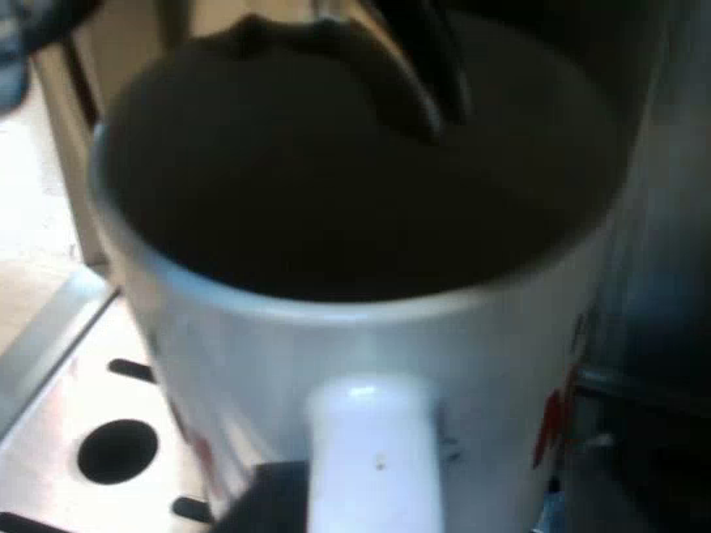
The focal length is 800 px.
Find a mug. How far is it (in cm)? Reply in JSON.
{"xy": [401, 346], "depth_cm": 10.4}
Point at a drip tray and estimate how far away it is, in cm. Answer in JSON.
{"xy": [102, 506], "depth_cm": 18.7}
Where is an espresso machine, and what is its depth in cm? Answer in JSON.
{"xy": [695, 401], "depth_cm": 20.6}
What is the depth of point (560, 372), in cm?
13.0
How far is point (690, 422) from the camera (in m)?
0.205
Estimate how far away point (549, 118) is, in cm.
12.9
